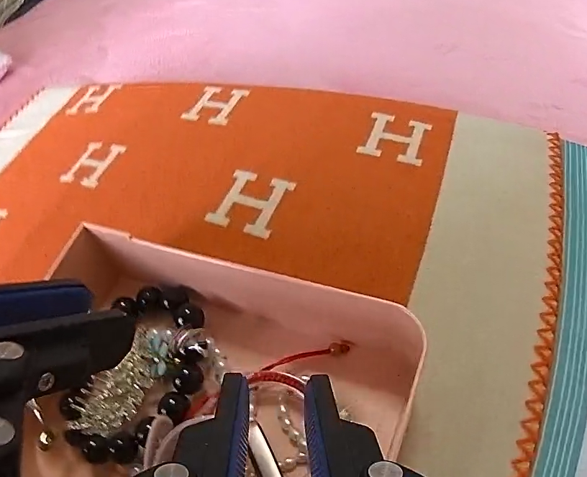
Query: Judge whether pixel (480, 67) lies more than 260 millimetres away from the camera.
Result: Yes
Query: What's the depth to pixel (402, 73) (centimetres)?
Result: 56.7 centimetres
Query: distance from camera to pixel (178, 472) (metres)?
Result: 0.075 metres
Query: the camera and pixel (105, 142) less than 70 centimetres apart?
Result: Yes
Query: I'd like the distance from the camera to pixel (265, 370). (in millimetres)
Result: 190 millimetres
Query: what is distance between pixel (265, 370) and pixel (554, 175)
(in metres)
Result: 0.223 metres
